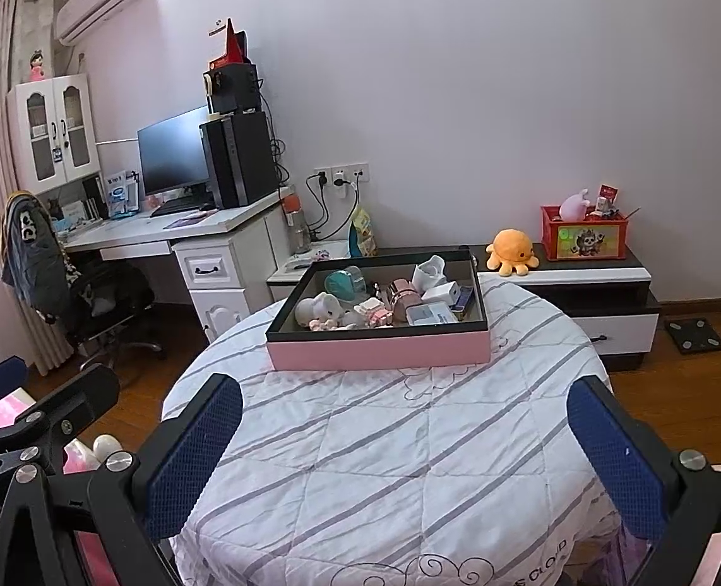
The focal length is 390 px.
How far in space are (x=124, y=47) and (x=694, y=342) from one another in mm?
3352

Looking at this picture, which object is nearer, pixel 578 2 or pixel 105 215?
pixel 578 2

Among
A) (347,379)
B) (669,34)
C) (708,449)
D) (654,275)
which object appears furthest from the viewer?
(654,275)

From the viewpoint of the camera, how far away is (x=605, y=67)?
1.12 metres

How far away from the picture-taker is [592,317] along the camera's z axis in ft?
3.94

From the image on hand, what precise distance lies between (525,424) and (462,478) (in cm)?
9.0

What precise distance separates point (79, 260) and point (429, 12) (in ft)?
6.74

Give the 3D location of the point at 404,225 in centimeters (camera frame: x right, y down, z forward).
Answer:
(18.9, -29.5, 166.9)

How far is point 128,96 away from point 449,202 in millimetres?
1937

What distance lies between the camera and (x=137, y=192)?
6.578 feet

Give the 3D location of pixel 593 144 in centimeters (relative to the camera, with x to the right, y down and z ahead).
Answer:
(93.0, -59.1, 127.9)

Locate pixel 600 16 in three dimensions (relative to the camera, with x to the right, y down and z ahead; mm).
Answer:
(924, -1094, 1024)

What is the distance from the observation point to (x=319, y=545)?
269mm

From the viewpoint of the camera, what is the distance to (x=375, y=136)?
1.53m

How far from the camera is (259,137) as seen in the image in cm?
151.7

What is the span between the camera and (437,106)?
1.41m

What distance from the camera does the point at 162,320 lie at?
2306 millimetres

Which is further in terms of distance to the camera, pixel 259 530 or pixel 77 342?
pixel 77 342

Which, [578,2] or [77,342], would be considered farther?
[77,342]

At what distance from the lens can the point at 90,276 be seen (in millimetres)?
1603

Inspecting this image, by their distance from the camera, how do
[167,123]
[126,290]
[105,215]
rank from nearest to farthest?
[167,123], [126,290], [105,215]

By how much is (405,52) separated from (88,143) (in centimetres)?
207.4

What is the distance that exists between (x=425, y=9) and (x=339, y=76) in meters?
0.46
